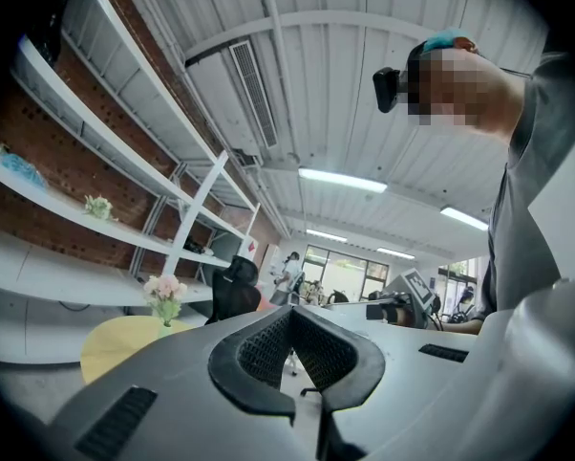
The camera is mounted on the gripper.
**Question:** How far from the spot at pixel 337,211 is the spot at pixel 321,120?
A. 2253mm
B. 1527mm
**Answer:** A

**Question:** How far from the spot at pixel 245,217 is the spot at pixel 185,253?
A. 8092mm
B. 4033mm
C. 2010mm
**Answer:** C

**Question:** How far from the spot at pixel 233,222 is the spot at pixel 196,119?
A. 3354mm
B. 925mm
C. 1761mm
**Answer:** C

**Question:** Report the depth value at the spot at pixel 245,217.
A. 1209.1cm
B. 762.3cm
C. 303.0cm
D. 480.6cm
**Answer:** C

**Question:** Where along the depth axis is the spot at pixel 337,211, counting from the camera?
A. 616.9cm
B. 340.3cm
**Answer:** B

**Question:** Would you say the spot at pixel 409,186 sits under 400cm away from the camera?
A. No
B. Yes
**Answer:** B

